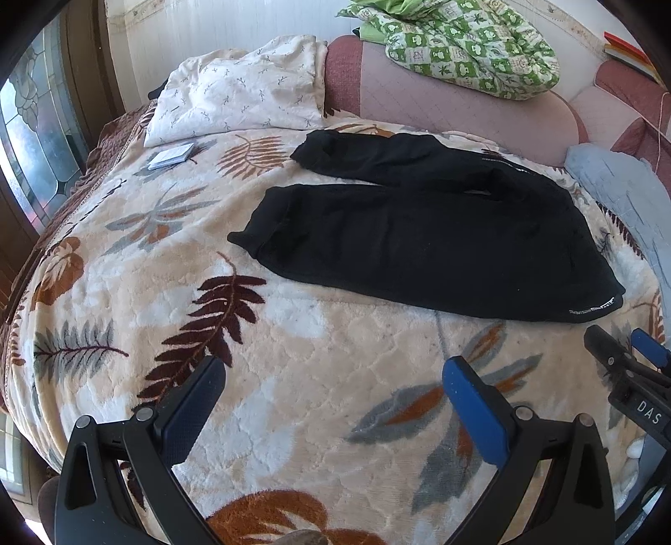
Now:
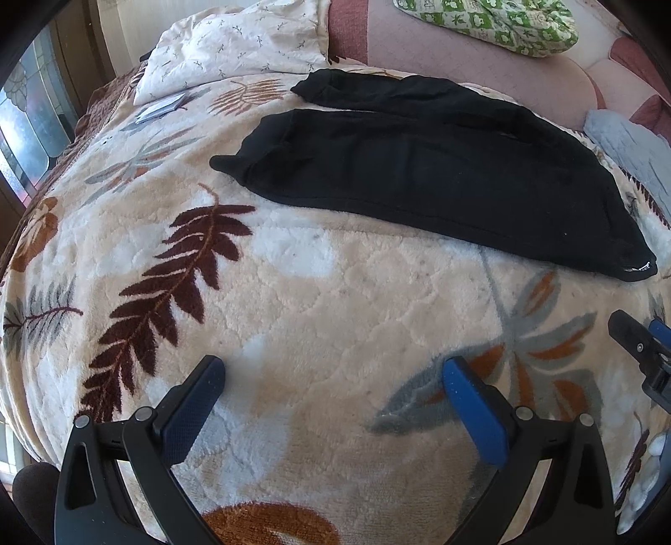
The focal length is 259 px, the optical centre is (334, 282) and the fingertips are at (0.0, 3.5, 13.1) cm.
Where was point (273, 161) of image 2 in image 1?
[278, 241]
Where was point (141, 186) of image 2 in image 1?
[168, 250]
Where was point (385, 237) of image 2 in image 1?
[362, 306]
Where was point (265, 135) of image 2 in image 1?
[270, 211]
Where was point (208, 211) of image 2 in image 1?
[229, 281]
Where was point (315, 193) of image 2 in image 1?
[311, 271]
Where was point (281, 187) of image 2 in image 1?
[284, 263]
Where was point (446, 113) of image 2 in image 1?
[423, 180]
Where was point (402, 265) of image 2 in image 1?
[373, 328]
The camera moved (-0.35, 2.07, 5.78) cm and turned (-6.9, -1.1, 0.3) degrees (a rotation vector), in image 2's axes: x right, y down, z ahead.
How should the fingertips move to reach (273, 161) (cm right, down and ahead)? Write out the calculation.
Same point in image 1: (278, 241)
Lens distortion: too large to triangulate
Depth ~ 16.6 cm
Right of the camera ~ -4.3 cm
Down from the camera ~ -8.6 cm
Offset = (right, down, depth) - fingertips = (-4.3, -8.6, 16.6) - (0.0, 3.5, 13.1) = (-4.3, -12.1, 3.5) cm
Between the fingers? no
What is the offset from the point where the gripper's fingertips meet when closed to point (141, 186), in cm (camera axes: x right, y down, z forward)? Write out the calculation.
Same point in image 1: (168, 250)
Lens distortion: too large to triangulate
Depth ~ 15.4 cm
Right of the camera ~ -15.5 cm
Down from the camera ~ -7.7 cm
Offset = (right, down, depth) - fingertips = (-15.5, -7.7, 15.4) - (0.0, 3.5, 13.1) = (-15.5, -11.2, 2.3) cm
Between the fingers? no
